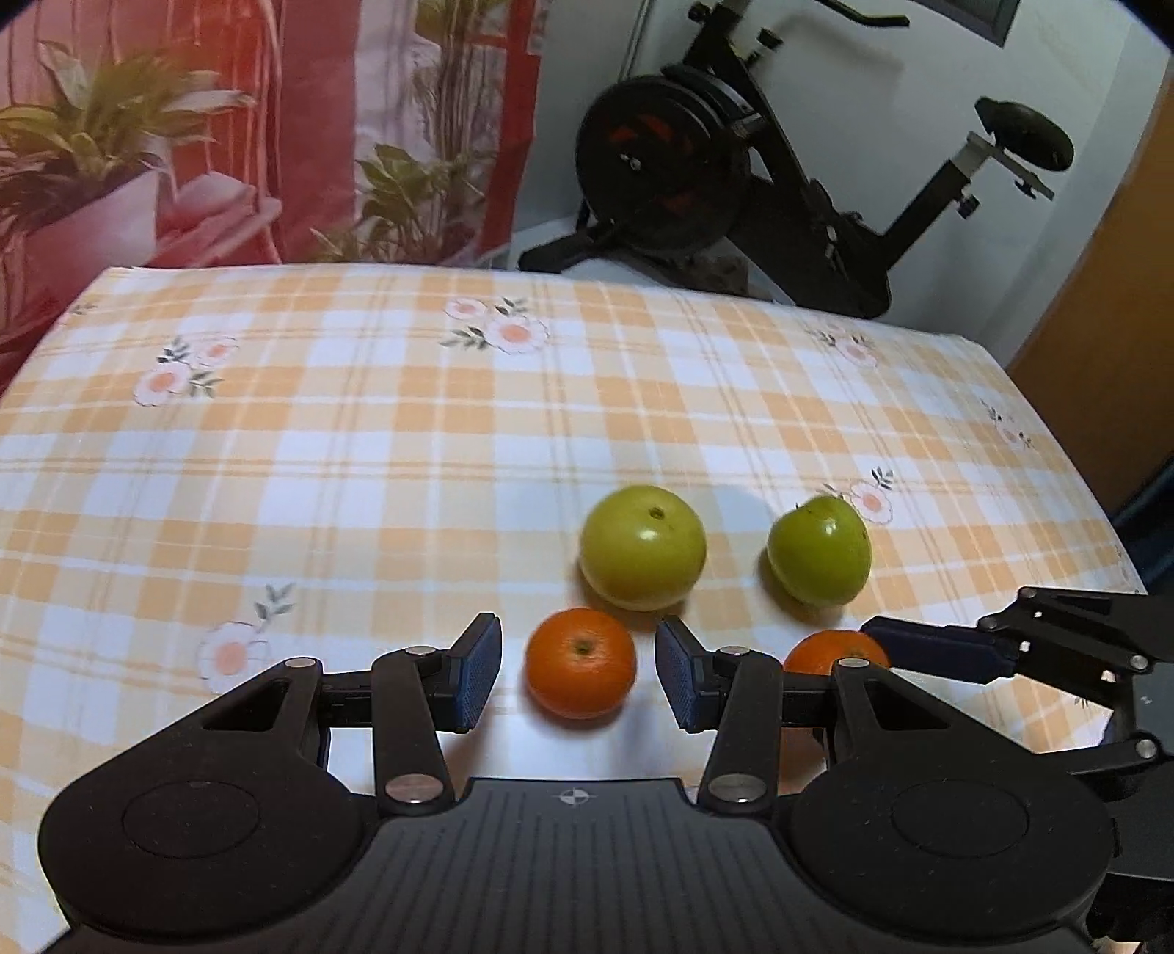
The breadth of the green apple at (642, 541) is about 1.8 inches.
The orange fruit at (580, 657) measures 1.4 inches across.
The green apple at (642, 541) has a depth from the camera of 7.5 inches.
